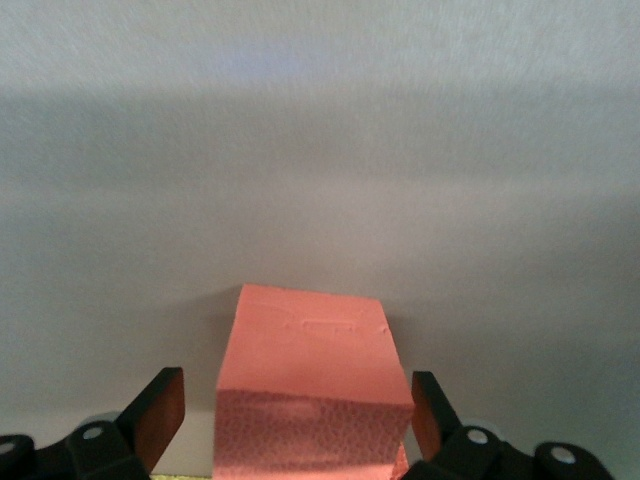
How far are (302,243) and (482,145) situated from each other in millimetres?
78

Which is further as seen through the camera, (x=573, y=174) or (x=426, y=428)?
(x=573, y=174)

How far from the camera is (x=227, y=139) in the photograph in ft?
0.458

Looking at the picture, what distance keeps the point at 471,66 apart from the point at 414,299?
0.093 m

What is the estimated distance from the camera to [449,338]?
0.177 metres

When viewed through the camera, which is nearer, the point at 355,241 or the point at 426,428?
the point at 426,428

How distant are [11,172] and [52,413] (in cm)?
11.8

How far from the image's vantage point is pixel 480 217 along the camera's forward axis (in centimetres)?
15.4

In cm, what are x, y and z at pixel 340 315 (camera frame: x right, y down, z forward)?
(0.7, 2.8, 15.2)

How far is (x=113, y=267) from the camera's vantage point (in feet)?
0.517

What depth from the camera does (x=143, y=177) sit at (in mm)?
144

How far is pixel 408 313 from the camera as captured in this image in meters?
0.171

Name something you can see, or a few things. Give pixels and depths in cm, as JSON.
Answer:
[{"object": "orange block", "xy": [311, 386], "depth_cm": 11.4}]

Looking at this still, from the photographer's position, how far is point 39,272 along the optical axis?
0.516 feet

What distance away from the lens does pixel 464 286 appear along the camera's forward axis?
16.6 centimetres

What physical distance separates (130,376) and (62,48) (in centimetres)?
13.7

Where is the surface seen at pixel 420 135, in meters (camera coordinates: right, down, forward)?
(0.036, -0.040, 0.141)
